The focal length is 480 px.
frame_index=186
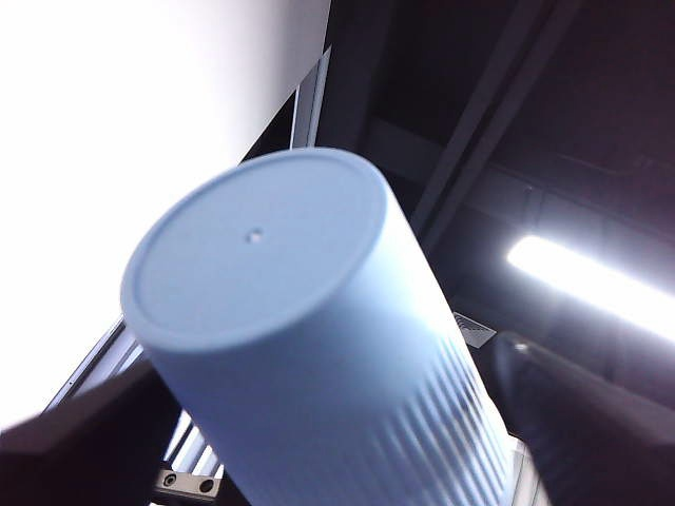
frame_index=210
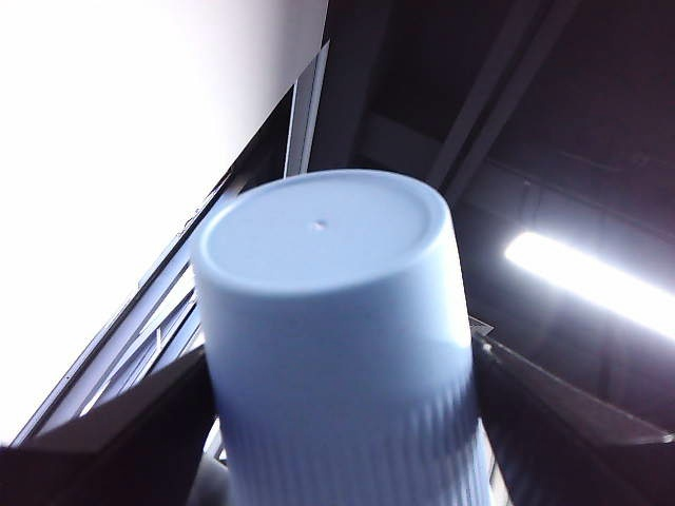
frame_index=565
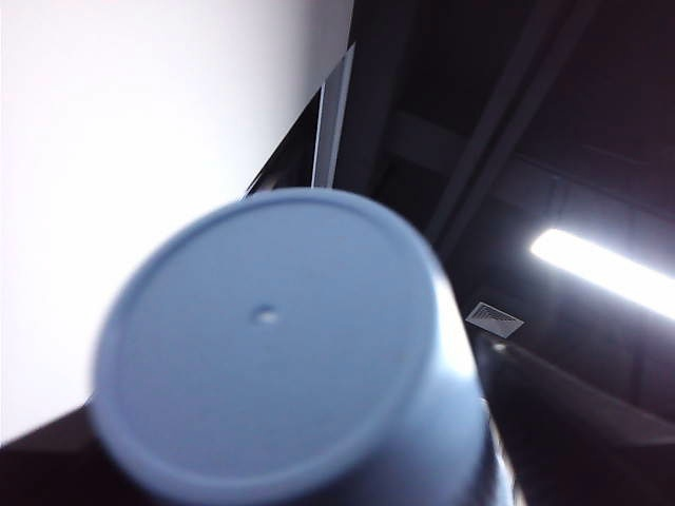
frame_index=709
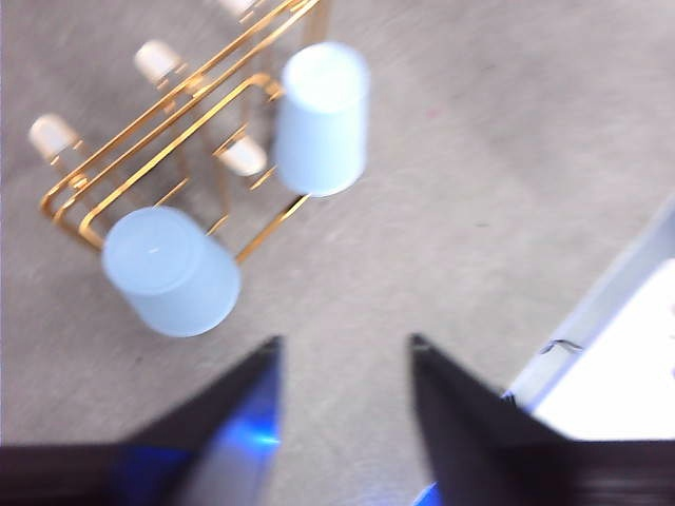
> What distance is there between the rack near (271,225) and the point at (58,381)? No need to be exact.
About 22 cm apart.
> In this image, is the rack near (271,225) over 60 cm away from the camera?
No.
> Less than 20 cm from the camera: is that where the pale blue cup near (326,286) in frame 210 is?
Yes.
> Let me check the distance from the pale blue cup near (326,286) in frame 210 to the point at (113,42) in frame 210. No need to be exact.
~84 cm
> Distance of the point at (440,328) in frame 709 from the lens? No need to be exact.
Estimated at 46 cm.
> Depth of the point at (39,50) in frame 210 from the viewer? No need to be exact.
Around 65 cm.
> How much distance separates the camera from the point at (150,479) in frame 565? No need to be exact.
Roughly 7 cm.
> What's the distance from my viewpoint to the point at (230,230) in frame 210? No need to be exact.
I'd say 10 cm.
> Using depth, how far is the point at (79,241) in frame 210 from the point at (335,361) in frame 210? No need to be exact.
About 94 cm apart.
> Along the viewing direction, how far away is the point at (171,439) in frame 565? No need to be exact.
The point at (171,439) in frame 565 sits about 7 cm away.
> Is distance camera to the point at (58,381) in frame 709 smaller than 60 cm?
Yes.
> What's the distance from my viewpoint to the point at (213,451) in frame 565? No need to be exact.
7 cm, roughly.
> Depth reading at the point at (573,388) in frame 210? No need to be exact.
Approximately 10 cm.
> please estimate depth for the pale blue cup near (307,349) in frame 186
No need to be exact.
Depth: 8 cm.
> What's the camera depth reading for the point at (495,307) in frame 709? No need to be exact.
It's 47 cm away.
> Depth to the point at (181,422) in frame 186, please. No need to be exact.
Close to 11 cm.
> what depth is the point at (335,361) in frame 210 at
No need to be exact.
Its depth is about 9 cm.
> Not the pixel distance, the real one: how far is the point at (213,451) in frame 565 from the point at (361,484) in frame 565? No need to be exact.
About 2 cm apart.
